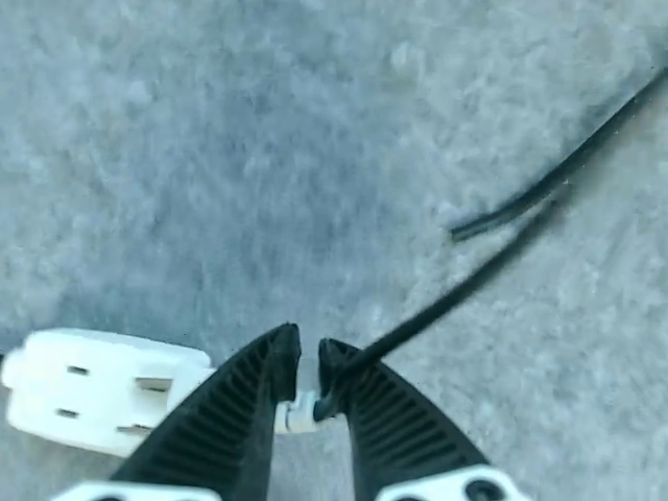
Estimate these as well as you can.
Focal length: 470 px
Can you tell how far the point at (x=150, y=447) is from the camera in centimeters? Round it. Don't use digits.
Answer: nine centimetres
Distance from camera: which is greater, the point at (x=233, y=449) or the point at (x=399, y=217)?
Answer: the point at (x=399, y=217)
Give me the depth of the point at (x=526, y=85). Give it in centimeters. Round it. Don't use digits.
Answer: sixteen centimetres
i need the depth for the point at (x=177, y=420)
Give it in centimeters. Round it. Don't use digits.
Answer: nine centimetres
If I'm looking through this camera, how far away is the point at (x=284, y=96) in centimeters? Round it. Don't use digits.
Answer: sixteen centimetres
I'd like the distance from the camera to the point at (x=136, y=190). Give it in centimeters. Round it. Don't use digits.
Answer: seventeen centimetres
